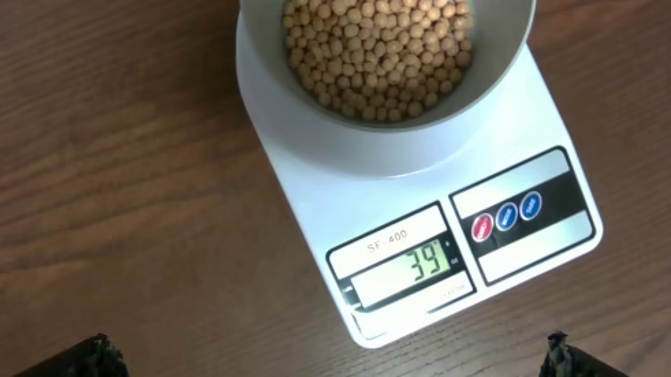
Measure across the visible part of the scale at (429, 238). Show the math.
True size ≈ 15.1 cm
Edges: (286, 194), (542, 80)
Apparent size = √((542 − 286)² + (194 − 80)²) = 280 px
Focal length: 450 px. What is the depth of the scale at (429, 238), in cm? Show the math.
Depth = focal length × true size / apparent size = 450 × 15.1 / 280 = 24.3 cm
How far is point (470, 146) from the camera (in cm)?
23.7
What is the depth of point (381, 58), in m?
0.212
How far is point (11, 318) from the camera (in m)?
0.263
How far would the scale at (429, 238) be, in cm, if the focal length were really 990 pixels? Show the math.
Depth = focal length × true size / apparent size = 990 × 15.1 / 280 = 53.4 cm
